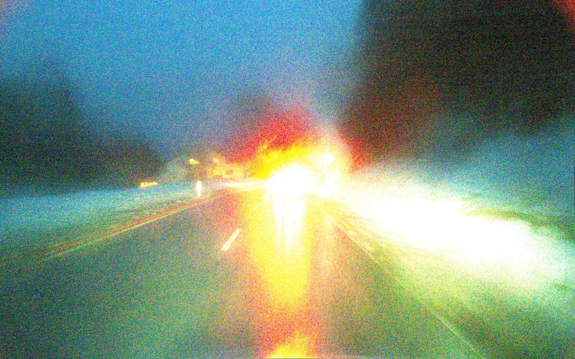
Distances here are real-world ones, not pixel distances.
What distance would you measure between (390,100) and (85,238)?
2167 centimetres

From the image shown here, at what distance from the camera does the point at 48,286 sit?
671 centimetres

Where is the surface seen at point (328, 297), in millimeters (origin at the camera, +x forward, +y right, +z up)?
(6325, 471, -1509)

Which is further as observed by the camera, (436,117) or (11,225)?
(436,117)

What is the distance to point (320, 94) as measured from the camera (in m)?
30.9

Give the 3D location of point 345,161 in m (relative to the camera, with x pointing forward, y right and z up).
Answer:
(31.13, 3.43, 0.90)

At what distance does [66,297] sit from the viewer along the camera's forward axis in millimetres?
5890

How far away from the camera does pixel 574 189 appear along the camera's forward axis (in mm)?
7507

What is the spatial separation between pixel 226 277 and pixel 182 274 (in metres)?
0.73

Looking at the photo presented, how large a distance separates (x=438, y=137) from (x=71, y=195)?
643 inches

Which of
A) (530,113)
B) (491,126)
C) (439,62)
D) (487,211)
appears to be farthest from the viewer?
(439,62)

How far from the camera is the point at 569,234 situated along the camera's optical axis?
6934 mm

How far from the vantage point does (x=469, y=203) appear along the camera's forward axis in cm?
1099

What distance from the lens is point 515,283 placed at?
6.64 meters

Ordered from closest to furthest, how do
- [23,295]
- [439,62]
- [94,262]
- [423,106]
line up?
[23,295]
[94,262]
[439,62]
[423,106]

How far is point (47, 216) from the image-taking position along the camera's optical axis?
46.5ft

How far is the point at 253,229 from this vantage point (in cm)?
1351

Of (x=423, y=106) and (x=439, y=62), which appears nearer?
(x=439, y=62)

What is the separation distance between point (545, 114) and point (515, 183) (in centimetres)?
276

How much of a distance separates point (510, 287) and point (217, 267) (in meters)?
4.52

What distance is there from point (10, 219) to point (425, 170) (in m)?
13.1

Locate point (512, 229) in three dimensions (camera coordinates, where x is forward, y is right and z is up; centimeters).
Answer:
(843, 385, -88)

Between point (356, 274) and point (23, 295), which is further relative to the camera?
point (356, 274)
